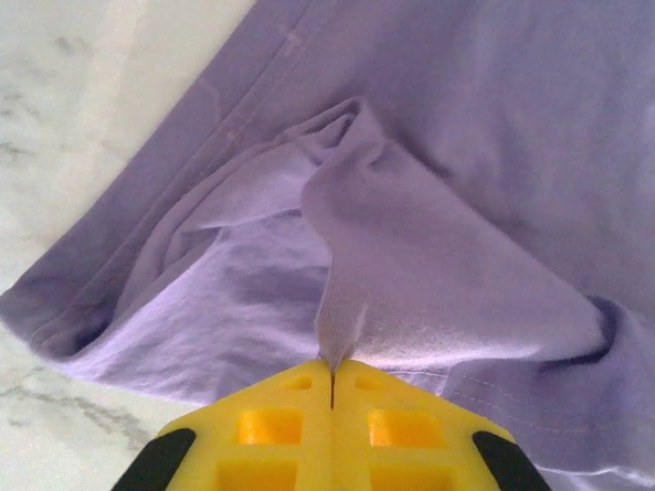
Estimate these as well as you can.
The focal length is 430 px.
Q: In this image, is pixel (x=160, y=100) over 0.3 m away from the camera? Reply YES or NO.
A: NO
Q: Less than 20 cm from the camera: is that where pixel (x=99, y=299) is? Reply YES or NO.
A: YES
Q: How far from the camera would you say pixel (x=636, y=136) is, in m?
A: 0.177
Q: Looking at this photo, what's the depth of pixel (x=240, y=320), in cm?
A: 15.2
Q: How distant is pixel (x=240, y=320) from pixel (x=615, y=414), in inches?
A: 5.3
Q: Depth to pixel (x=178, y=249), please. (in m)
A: 0.139
